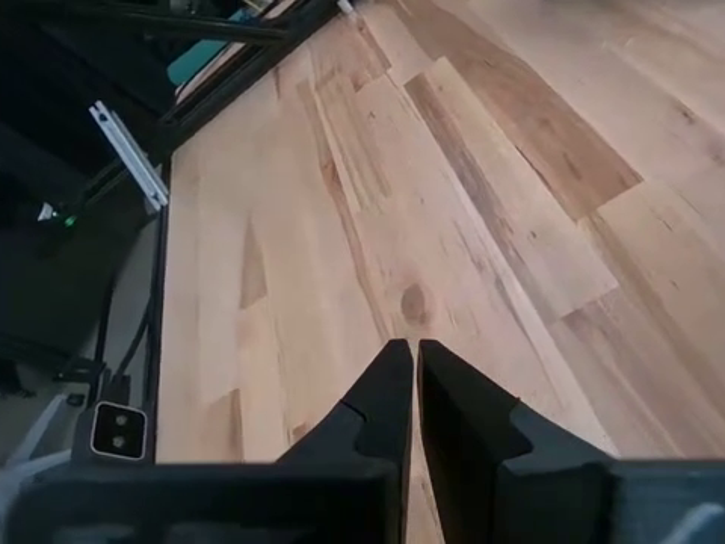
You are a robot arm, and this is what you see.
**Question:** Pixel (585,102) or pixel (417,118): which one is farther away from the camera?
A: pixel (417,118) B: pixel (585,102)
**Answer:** A

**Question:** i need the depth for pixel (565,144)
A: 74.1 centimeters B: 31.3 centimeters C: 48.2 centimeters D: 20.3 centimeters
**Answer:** B

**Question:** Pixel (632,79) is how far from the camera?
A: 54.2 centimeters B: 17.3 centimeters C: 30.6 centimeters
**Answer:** C

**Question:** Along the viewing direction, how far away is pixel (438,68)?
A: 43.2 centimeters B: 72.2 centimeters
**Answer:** A

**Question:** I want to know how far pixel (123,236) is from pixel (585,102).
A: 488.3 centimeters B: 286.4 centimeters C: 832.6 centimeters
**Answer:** B

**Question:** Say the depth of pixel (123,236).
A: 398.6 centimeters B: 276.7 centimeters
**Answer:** B

